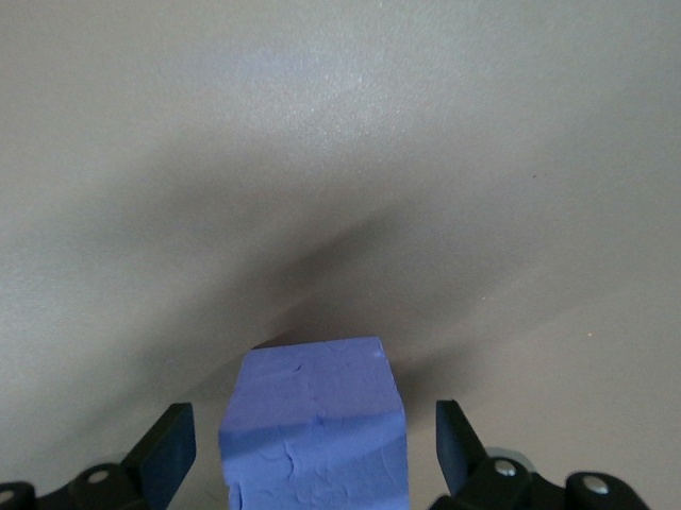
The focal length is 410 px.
What is the current distance between the fingertips and the purple block (inches)? Tell me briefly.
Answer:
1.4 inches in a straight line.
